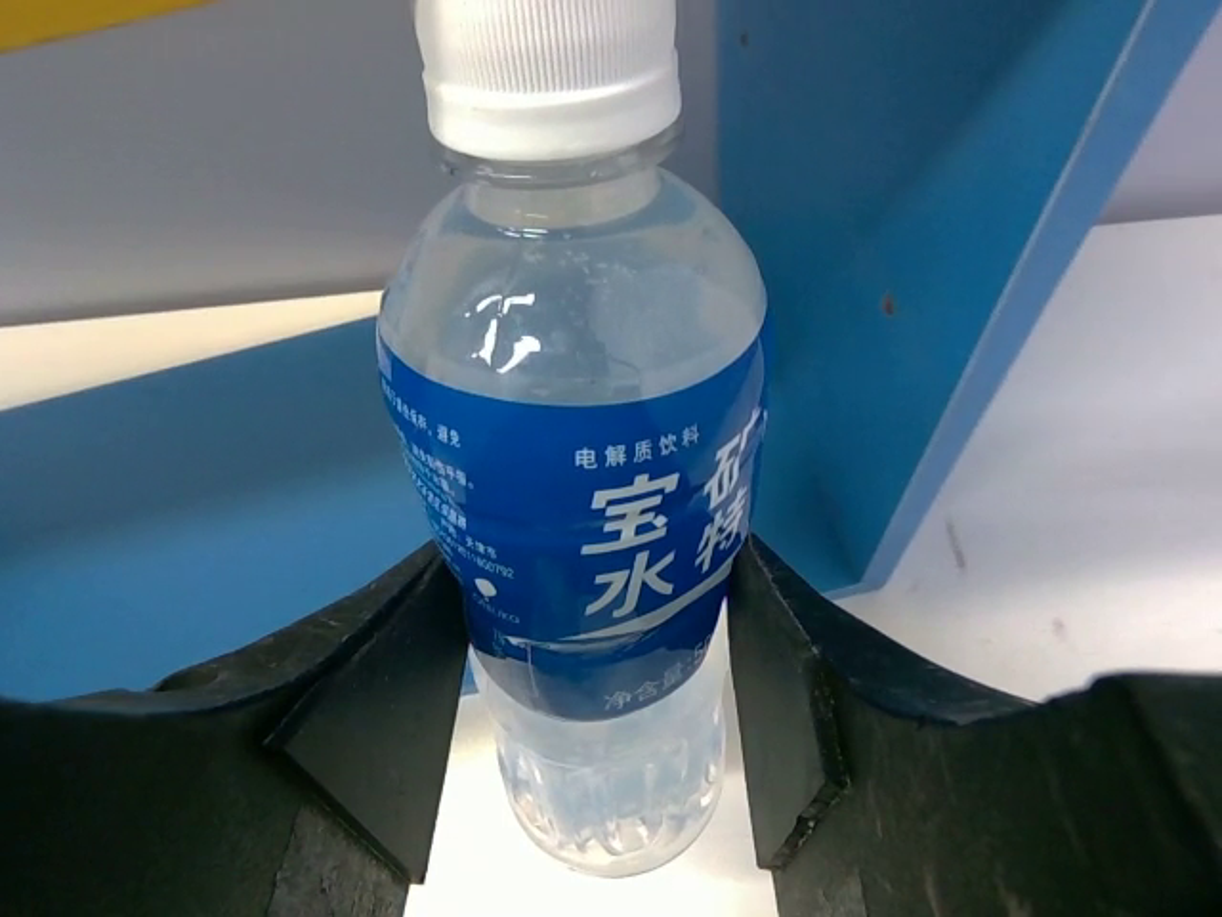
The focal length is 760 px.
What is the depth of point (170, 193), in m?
0.357
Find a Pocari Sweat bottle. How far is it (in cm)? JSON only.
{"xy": [569, 325], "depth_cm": 9.2}
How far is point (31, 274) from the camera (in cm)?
39.6
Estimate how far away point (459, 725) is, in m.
0.292
